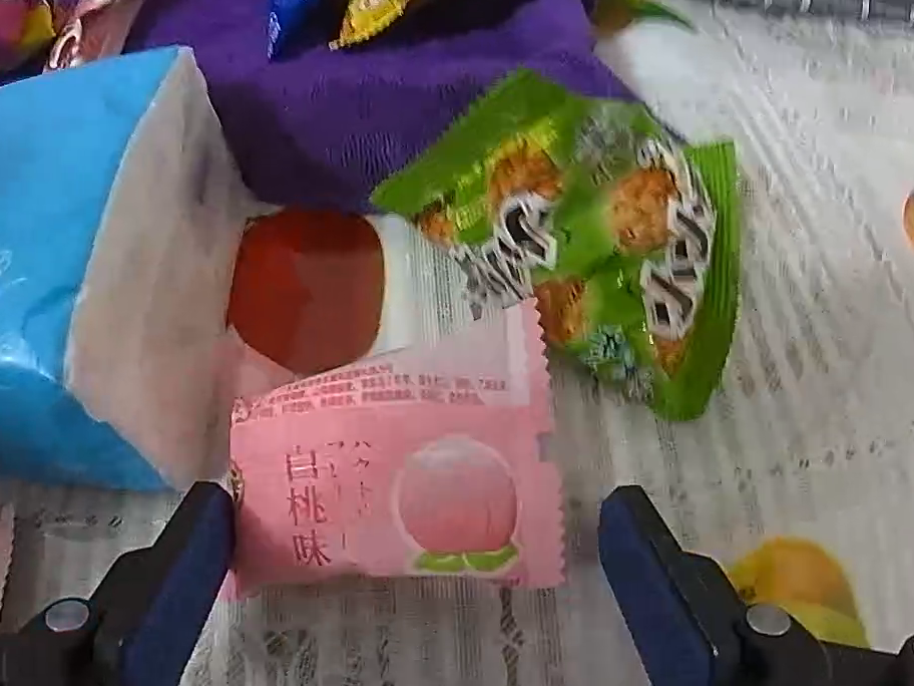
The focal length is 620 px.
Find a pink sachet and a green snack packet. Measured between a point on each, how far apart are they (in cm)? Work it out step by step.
Pink sachet: at (396, 463), depth ≈ 10.7 cm
Green snack packet: at (557, 196), depth ≈ 10.5 cm
Difference in the image plane ≈ 5.5 cm
Depth difference = 10.7 − 10.5 = 0.2 cm
Straight-line distance = √(difference in the image plane² + depth difference²) = √(5.5² + 0.2²) = 5.5 cm
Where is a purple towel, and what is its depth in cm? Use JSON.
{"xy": [318, 123], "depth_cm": 14.4}
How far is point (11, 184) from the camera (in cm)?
9.9
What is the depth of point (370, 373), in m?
0.112
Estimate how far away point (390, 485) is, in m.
0.106
